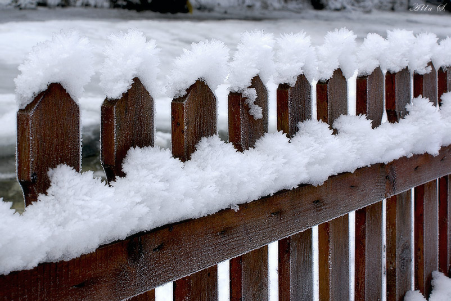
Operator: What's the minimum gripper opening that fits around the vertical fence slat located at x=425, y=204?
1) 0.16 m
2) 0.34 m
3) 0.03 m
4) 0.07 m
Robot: 4
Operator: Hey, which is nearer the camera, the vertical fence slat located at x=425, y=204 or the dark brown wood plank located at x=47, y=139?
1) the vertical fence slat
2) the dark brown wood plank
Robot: 2
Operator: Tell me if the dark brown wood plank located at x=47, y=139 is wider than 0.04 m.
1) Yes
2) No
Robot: 1
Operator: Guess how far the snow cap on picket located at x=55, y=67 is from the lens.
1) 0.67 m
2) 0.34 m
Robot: 1
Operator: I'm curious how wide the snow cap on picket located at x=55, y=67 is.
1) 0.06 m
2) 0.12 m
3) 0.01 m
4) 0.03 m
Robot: 2
